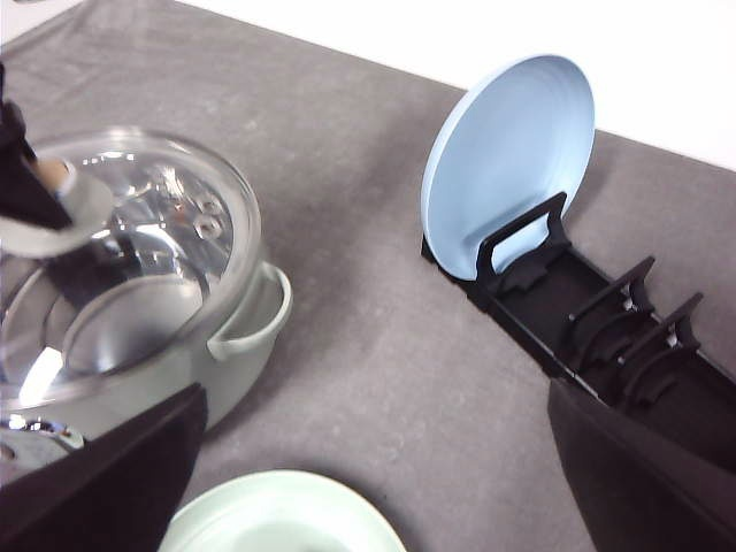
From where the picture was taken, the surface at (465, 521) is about 384 millimetres away.
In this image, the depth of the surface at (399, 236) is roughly 554 millimetres.
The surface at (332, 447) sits 416 millimetres from the camera.
